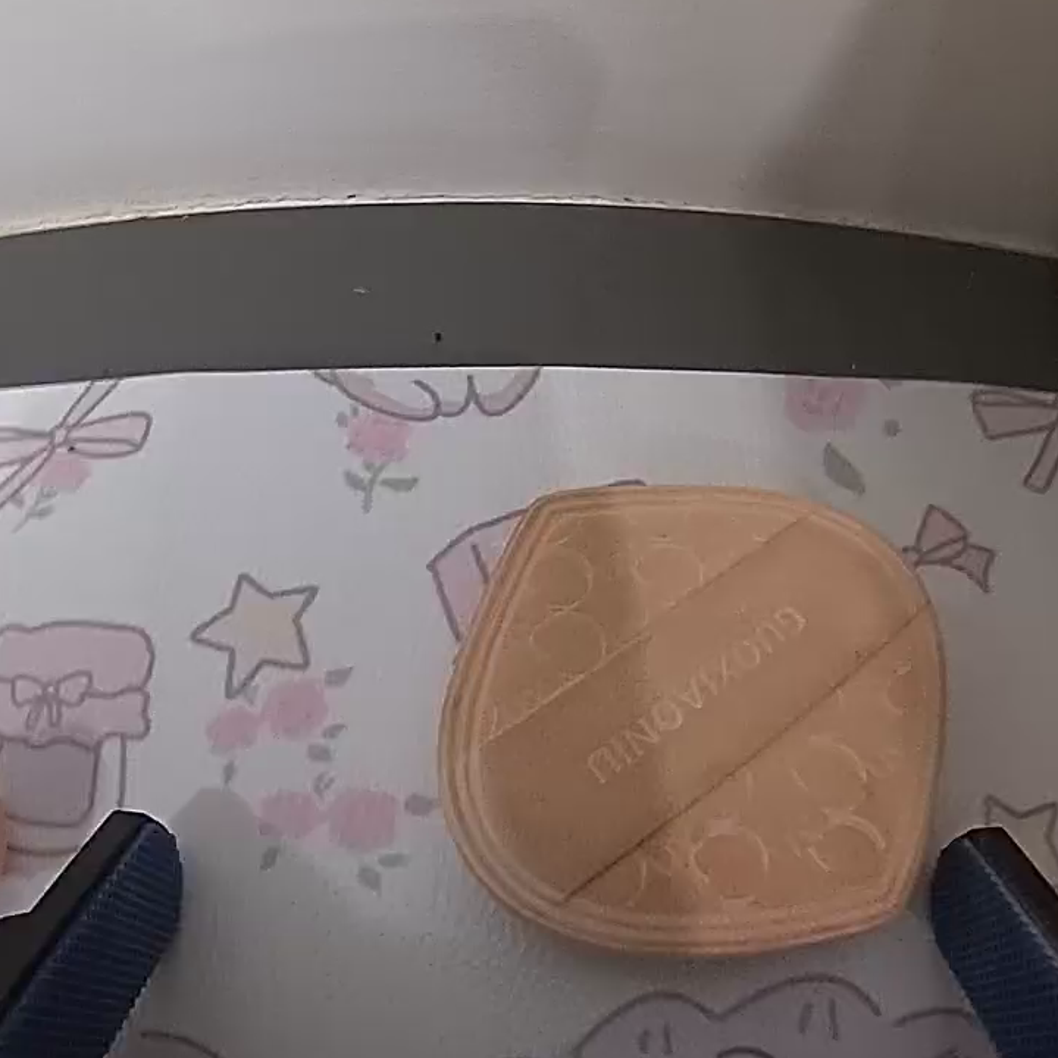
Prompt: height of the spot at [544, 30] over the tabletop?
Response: About 1.5 inches

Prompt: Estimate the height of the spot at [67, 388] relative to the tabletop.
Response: About 0.0 inches

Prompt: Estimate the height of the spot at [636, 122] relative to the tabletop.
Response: About 0.8 inches

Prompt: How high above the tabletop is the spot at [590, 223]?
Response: About 0.0 inches

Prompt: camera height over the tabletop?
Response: About 4.6 inches

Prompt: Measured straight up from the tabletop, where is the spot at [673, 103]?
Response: About 0.9 inches

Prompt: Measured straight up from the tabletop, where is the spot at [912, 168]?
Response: About 0.6 inches

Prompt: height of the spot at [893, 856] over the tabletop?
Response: About 0.6 inches

